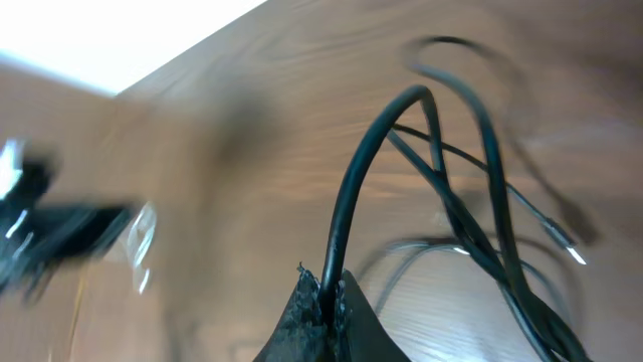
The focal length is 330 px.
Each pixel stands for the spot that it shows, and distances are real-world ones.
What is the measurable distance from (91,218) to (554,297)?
0.419 metres

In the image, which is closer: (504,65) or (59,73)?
(504,65)

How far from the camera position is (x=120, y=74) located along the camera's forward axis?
3.171ft

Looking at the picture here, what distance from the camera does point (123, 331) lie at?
710 millimetres

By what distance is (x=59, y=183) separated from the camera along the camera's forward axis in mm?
884

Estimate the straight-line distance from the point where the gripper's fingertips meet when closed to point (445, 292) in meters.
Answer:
0.238

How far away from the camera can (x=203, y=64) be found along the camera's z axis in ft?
2.271

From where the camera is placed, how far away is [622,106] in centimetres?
23.7

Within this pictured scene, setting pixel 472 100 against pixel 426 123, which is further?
pixel 426 123

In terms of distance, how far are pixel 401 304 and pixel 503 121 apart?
19.5cm

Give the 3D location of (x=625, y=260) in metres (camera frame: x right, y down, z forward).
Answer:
(0.210, 0.056, 0.221)

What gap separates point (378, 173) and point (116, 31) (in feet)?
2.467

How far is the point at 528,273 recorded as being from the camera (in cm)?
25.5

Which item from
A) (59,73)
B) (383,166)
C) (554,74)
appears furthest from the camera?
(59,73)

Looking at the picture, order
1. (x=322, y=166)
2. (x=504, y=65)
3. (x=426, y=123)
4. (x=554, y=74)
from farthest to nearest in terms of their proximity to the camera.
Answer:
(x=322, y=166), (x=426, y=123), (x=504, y=65), (x=554, y=74)

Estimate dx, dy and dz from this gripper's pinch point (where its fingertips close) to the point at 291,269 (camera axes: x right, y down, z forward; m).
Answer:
(-0.034, 0.081, 0.324)

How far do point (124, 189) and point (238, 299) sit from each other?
1.869ft

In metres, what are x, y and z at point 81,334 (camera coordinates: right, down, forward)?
(-0.635, 0.416, 0.866)

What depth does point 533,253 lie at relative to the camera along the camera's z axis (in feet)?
0.837

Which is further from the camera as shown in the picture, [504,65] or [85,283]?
[85,283]

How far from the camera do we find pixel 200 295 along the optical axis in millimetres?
542

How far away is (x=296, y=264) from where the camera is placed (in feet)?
1.361

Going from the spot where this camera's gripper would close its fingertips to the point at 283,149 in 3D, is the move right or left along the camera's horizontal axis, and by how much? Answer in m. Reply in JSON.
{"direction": "left", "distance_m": 0.050}

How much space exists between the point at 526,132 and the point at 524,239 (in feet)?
0.296

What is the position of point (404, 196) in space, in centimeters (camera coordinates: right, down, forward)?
(8.9, 1.8, 33.7)

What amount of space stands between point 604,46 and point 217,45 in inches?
24.38

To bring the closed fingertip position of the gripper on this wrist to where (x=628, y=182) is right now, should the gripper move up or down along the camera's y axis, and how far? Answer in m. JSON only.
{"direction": "up", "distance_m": 0.033}
